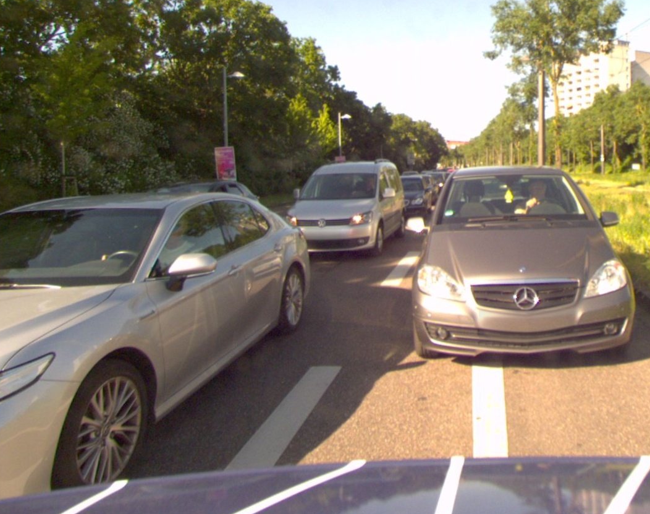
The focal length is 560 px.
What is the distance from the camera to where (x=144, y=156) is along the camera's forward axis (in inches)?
1077

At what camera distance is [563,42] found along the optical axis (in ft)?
52.8

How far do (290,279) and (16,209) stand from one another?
16196 mm

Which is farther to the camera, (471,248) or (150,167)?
(150,167)

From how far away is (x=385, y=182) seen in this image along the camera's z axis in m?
11.7

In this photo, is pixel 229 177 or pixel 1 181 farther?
pixel 229 177

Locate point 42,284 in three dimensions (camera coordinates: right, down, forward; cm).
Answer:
(-209, 17, 512)

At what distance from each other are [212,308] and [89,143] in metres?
22.4

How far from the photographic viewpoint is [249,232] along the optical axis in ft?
17.9

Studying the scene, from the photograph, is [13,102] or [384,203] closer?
[384,203]

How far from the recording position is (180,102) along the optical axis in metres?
29.5

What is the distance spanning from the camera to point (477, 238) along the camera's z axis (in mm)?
4807

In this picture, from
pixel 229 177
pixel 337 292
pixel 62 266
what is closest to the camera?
pixel 62 266

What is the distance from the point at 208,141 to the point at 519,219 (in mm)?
27468

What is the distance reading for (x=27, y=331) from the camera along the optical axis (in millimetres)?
3304

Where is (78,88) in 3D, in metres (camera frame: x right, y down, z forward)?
(-7.73, -5.64, 20.33)

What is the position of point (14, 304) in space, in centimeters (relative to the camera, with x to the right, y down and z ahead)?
(-179, 25, 404)

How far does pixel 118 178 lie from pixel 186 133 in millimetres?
7898

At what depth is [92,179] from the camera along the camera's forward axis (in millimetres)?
21812

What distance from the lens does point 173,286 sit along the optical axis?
4564 millimetres

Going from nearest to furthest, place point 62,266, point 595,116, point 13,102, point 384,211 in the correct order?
1. point 62,266
2. point 384,211
3. point 13,102
4. point 595,116

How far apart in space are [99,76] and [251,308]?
745 inches

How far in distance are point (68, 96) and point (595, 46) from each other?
17139mm
